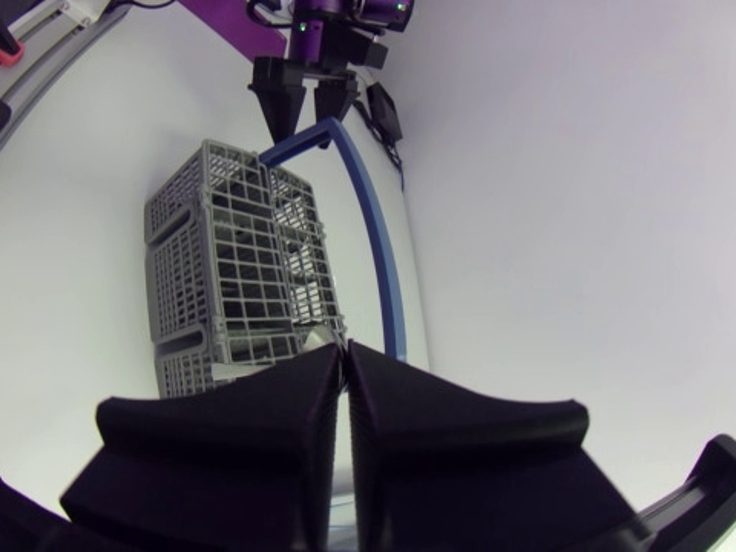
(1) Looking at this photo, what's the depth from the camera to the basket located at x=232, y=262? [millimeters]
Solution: 243mm.
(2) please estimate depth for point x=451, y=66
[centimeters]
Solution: 117.8cm.
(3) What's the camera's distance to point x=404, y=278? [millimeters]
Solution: 860mm.
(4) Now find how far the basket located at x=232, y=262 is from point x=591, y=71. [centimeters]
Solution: 118.1cm.
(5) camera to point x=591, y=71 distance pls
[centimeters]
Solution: 80.2cm.
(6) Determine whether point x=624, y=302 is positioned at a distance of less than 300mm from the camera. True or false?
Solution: False.
